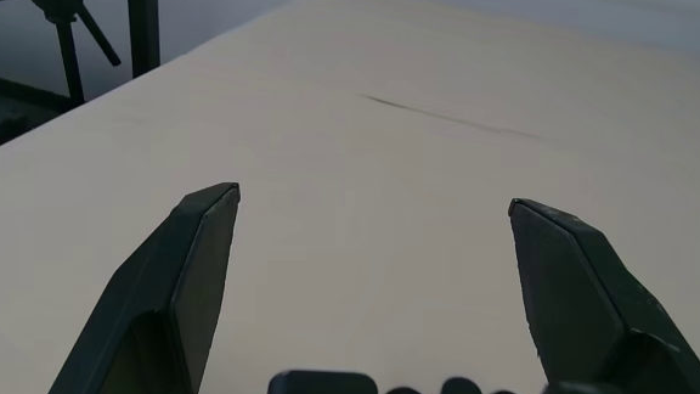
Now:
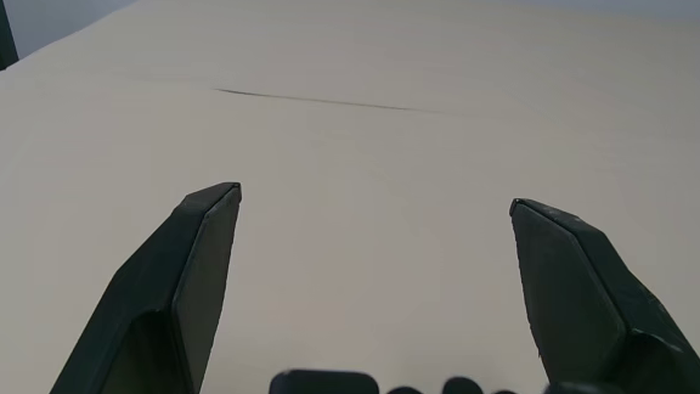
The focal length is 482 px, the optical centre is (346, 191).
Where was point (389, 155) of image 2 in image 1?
[518, 171]
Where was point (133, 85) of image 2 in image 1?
[291, 80]
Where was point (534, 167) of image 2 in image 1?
[652, 202]
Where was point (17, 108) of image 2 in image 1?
[203, 87]
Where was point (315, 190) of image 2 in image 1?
[454, 190]
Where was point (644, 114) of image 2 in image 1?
out of view
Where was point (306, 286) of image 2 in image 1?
[453, 263]
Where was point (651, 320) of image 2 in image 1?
on the gripper
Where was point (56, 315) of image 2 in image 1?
[263, 248]
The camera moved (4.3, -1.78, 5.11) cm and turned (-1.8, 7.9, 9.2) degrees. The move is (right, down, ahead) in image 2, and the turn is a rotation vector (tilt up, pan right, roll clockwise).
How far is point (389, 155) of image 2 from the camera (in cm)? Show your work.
In image 1: (518, 171)
Lens distortion: small
Corrected for the turn = (518, 171) rotated by (1.8, -7.9, -9.2) degrees = (440, 136)
Disparity in x = 440 - 389 = 51 px
Pixels from centre = 440 - 346 = 94 px
Depth = (focal length · move right - pixels from centre · move ahead) / disparity = (482 · 4.3 - 94 · 5.11) / 51 = (2072.6 - 480.34) / 51 = 1592.26 / 51 = 31.2 cm
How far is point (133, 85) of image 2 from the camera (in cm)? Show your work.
In image 1: (291, 80)
Lens distortion: small
Corrected for the turn = (291, 80) rotated by (1.8, -7.9, -9.2) degrees = (203, 77)
Disparity in x = 203 - 133 = 70 px
Pixels from centre = 203 - 346 = -143 px
Depth = (focal length · move right - pixels from centre · move ahead) / disparity = (482 · 4.3 - (-143) · 5.11) / 70 = (2072.6 - (-730.73)) / 70 = 2803.33 / 70 = 40.0 cm
